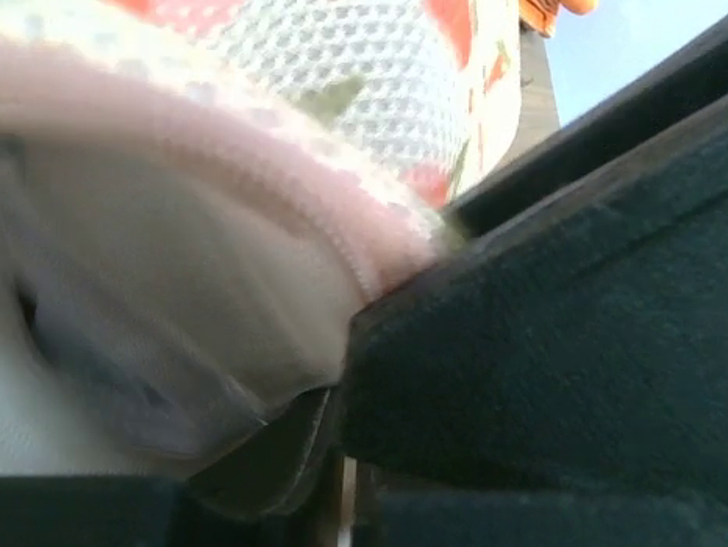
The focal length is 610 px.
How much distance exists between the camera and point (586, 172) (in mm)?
67

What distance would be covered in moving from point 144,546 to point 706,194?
1.69 inches

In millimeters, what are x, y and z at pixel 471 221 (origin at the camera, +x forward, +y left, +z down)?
(73, -13, -6)

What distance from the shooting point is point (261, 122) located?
0.082m

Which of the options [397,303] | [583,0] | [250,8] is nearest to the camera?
[397,303]

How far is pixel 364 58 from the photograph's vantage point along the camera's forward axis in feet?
0.337

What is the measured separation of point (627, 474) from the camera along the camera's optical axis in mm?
48

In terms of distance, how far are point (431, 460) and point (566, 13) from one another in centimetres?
63.4

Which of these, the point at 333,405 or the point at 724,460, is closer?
the point at 724,460

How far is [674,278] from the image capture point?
0.043 metres

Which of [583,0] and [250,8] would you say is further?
[583,0]

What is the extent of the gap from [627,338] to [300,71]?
0.069 m

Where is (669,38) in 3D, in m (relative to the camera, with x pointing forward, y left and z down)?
(0.563, -0.282, -0.217)

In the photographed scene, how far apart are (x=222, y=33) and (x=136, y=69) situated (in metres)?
0.017

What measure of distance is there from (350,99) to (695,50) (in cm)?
5.3

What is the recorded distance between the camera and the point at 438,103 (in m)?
0.116

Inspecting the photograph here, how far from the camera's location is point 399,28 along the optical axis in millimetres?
108

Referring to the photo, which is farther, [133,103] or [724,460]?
[133,103]

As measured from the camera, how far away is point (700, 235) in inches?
1.65

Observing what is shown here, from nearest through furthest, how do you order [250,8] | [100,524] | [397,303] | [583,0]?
[100,524] → [397,303] → [250,8] → [583,0]

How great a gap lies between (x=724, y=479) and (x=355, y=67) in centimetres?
8.0

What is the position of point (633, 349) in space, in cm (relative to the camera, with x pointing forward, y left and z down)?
(4.5, -2.0, 0.6)

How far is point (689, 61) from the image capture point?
2.53 inches
